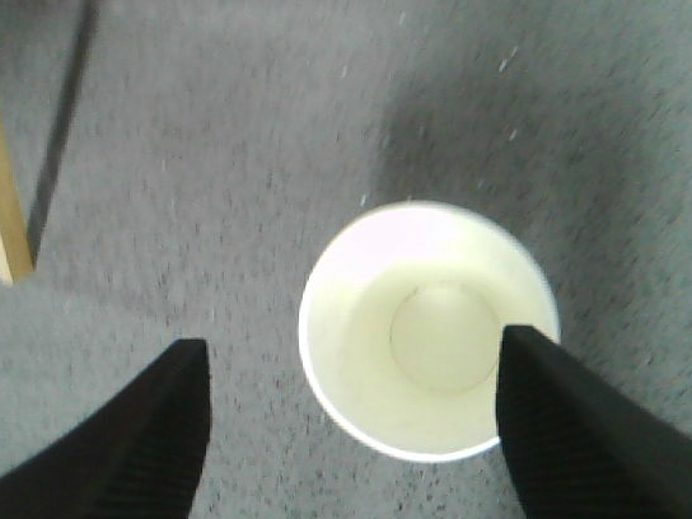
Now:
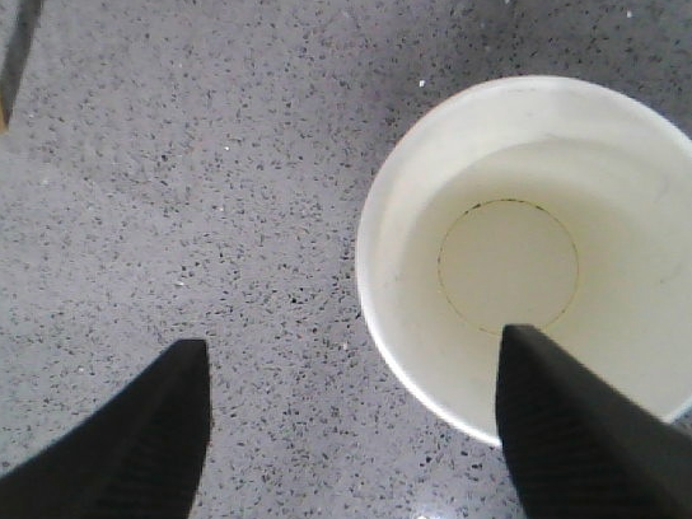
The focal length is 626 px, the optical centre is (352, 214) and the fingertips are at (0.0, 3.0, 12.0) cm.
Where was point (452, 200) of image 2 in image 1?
[390, 287]
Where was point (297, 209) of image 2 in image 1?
[274, 308]
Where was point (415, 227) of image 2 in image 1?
[354, 312]
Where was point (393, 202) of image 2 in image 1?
[327, 297]
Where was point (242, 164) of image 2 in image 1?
[227, 277]
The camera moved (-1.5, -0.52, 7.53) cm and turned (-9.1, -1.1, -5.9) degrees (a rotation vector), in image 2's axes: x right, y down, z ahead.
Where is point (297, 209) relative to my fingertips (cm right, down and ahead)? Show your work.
Match in image 1: (274, 308)
Lens distortion: small
Without the rotation = (274, 308) rotated by (9.1, 1.1, 5.9) degrees = (283, 200)
Parallax in x = 283 - 297 = -14 px
Pixels from centre = 283 - 352 = -69 px
Depth = (focal length * move right - pixels from centre * move ahead) / parallax = (626 * (-1.5) - (-69) * 7.53) / (-14) = (-939 - (-519.57)) / (-14) = -419.43 / (-14) = 30.0 cm
Right of the camera = (x - centre x) * depth / focal length = (297 - 352) * 30.0 / 626 = -2.6 cm
Down from the camera = (y - centre y) * depth / focal length = (209 - 214) * 30.0 / 626 = -0.2 cm
From the fingertips = (right, down, depth) - fingertips = (-2.6, -0.2, 30.0) - (0.0, 3.0, 12.0) = (-2.6, -3.2, 18.0) cm
Would the fingertips close on that exact spot? no
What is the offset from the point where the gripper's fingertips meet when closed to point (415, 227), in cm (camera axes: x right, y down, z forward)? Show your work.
Match in image 1: (354, 312)
Lens distortion: small
Without the rotation = (354, 312) rotated by (9.1, 1.1, 5.9) degrees = (361, 212)
Parallax in x = 361 - 415 = -54 px
Pixels from centre = 361 - 352 = 9 px
Depth = (focal length * move right - pixels from centre * move ahead) / parallax = (626 * (-1.5) - 9 * 7.53) / (-54) = (-939 - 67.77) / (-54) = -1006.77 / (-54) = 18.6 cm
Right of the camera = (x - centre x) * depth / focal length = (415 - 352) * 18.6 / 626 = 1.9 cm
Down from the camera = (y - centre y) * depth / focal length = (227 - 214) * 18.6 / 626 = 0.4 cm
From the fingertips = (right, down, depth) - fingertips = (1.9, 0.4, 18.6) - (0.0, 3.0, 12.0) = (1.9, -2.6, 6.6) cm
Would the fingertips close on that exact spot? no
